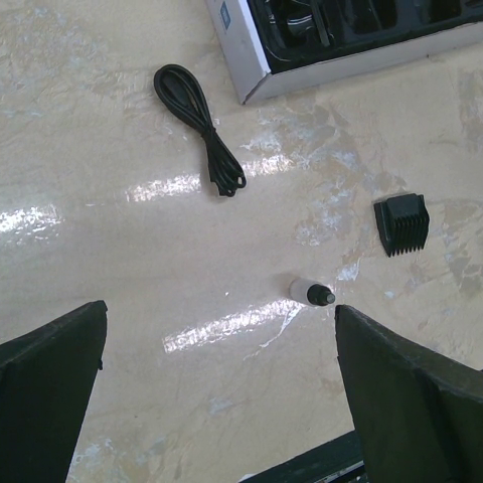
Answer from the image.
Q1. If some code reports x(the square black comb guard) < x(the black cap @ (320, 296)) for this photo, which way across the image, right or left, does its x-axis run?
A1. left

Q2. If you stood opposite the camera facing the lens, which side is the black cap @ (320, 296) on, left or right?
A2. left

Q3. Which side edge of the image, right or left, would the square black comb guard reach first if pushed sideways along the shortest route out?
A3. right

